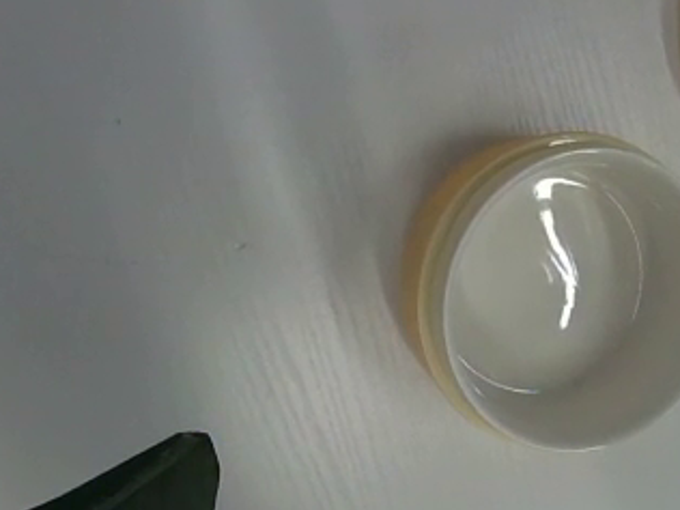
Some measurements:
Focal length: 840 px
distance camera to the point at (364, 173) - 32.1 centimetres
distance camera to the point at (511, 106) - 32.7 centimetres
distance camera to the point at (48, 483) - 31.6 centimetres
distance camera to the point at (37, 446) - 31.3 centimetres
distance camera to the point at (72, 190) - 30.5 centimetres
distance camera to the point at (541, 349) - 33.1 centimetres
